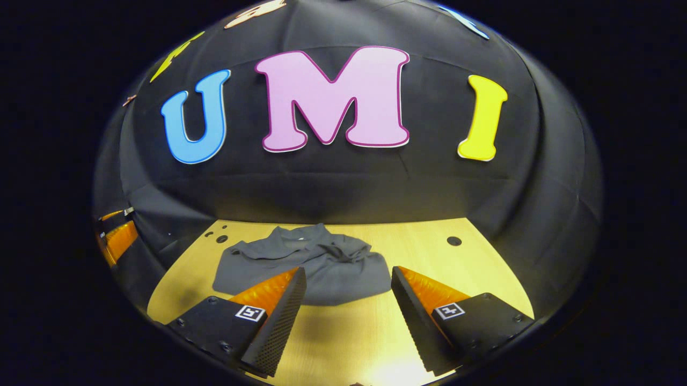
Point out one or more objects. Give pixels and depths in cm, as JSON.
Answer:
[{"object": "garment", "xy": [322, 268], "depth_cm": 41.3}]

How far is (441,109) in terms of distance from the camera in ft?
1.104

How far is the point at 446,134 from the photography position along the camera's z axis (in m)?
0.376

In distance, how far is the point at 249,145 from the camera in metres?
0.394

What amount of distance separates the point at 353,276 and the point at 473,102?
0.624 metres

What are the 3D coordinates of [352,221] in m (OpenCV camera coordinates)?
(0.028, 0.094, 0.600)

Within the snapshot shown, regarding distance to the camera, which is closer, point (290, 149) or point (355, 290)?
point (355, 290)

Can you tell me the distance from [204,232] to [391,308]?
77.2 centimetres

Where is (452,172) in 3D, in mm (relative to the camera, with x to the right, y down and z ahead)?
(329, -85, 449)

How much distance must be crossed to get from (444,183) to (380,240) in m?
0.289

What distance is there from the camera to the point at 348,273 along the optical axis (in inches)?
15.38

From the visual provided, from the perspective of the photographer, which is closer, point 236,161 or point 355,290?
point 355,290

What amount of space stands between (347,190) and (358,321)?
39.2 centimetres

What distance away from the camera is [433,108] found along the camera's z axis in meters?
0.337

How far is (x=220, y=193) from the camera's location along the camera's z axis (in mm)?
509

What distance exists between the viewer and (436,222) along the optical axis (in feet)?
1.935

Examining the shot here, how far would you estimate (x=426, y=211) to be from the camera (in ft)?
1.836

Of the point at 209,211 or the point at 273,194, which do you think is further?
the point at 209,211
